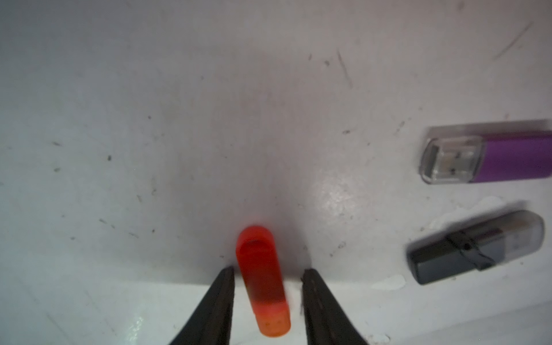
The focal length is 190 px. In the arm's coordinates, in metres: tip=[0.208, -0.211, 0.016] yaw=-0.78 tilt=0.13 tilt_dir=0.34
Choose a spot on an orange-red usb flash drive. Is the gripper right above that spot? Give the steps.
Orange-red usb flash drive: at (261, 277)
Going straight down, the gripper lands at: (272, 279)
Error right in the picture ≈ -0.006 m
Error up in the picture ≈ 0.010 m
Picture right, in the arm's axes = (cos(yaw), sin(yaw)) = (cos(-0.78), sin(-0.78)) = (0.711, -0.703)
Picture up, in the arm's axes = (-sin(yaw), cos(yaw)) = (0.703, 0.711)
Move = error right × picture right + error up × picture up = -0.006 × (0.711, -0.703) + 0.010 × (0.703, 0.711) = (0.003, 0.011) m
Target = tip + move = (0.208, -0.211) + (0.003, 0.011) = (0.211, -0.200) m
Distance to move = √(0.003² + 0.011²) = 0.011 m
Lined up (within 0.02 m)? 0.011 < 0.02, so yes
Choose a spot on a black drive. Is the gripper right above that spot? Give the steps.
Black drive: at (466, 254)
Going straight down, the gripper lands at: (272, 279)
Error right in the picture ≈ 0.084 m
Error up in the picture ≈ 0.018 m
Picture right, in the arm's axes = (cos(yaw), sin(yaw)) = (cos(-0.78), sin(-0.78)) = (0.711, -0.703)
Picture up, in the arm's axes = (-sin(yaw), cos(yaw)) = (0.703, 0.711)
Move = error right × picture right + error up × picture up = 0.084 × (0.711, -0.703) + 0.018 × (0.703, 0.711) = (0.072, -0.046) m
Target = tip + move = (0.208, -0.211) + (0.072, -0.046) = (0.280, -0.257) m
Distance to move = √(0.072² + (-0.046)²) = 0.085 m
Lined up (within 0.02 m)? 0.085 ≥ 0.02, so no
